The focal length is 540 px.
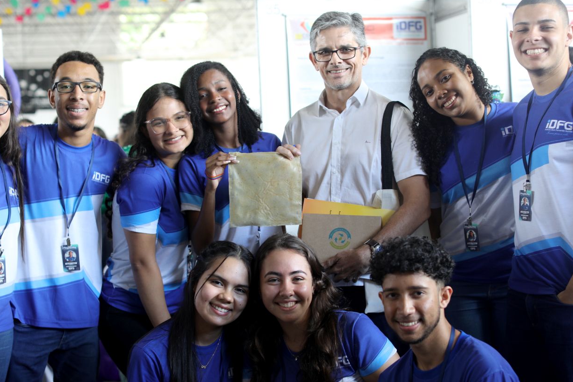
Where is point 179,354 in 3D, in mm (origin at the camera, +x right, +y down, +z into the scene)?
(-441, 675, 2194)

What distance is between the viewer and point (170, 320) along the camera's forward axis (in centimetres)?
233

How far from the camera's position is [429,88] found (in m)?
2.58

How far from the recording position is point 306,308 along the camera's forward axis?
2.18 metres

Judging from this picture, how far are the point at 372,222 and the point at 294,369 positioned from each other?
2.38 ft

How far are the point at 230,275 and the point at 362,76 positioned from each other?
7.49ft

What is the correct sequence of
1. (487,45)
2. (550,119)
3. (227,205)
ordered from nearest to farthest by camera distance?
1. (550,119)
2. (227,205)
3. (487,45)

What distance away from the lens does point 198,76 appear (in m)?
2.64

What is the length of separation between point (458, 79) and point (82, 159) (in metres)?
1.85

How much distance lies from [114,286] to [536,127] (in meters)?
2.08

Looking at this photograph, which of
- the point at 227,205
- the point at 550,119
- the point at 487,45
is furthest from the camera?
the point at 487,45

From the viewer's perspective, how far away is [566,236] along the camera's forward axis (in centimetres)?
215

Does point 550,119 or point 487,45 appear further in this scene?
point 487,45

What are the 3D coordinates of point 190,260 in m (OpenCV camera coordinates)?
(-0.50, 0.36, 2.79)

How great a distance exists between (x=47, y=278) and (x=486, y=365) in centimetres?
196

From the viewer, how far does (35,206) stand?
2532mm

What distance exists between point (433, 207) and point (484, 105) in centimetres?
55

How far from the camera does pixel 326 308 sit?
7.22 feet

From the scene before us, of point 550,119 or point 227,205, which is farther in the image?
point 227,205

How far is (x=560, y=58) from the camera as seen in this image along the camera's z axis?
7.44 ft

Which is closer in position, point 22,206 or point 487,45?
point 22,206

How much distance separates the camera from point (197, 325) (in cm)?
229

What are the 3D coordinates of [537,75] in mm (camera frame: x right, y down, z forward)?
(1069, -490, 2315)
